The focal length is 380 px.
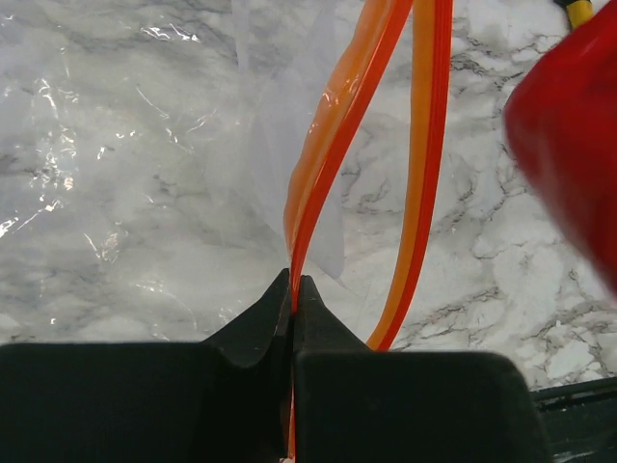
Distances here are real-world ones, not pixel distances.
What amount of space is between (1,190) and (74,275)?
2.67 inches

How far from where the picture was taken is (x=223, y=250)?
0.28 m

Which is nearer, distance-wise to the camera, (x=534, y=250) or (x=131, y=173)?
(x=131, y=173)

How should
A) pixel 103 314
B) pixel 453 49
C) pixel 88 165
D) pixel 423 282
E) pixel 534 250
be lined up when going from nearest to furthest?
pixel 88 165 → pixel 103 314 → pixel 453 49 → pixel 423 282 → pixel 534 250

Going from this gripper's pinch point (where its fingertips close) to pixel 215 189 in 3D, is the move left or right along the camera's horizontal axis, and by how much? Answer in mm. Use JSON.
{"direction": "left", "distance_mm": 61}

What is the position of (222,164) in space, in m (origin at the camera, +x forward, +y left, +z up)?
(0.264, 0.062, 0.050)

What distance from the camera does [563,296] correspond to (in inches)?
14.57

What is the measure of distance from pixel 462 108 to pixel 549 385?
303 mm

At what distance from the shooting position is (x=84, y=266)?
256mm

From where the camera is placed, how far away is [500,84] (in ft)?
1.00

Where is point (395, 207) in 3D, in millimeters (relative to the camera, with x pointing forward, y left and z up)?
(305, -68, 23)

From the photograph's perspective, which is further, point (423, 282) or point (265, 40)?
point (423, 282)

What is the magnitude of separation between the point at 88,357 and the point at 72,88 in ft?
0.85

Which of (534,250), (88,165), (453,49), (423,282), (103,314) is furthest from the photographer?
(534,250)

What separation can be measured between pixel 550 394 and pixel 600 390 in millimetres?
67

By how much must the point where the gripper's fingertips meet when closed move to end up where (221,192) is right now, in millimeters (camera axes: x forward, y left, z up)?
(119, 57, 50)

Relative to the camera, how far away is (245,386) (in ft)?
0.15

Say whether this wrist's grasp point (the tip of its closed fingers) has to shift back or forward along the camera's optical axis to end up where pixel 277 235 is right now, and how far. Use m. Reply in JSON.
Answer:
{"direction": "forward", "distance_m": 0.136}

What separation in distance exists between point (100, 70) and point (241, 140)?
3.77 inches

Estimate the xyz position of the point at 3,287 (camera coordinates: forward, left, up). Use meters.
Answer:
(0.246, 0.203, -0.034)

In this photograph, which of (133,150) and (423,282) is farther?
(423,282)

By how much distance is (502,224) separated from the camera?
0.33 meters

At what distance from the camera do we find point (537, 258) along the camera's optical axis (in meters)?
0.35

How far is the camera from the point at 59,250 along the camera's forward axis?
25.0 cm

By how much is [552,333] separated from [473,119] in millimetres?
234

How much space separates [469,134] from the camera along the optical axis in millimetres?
307

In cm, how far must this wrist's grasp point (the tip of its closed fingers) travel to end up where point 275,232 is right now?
13.9
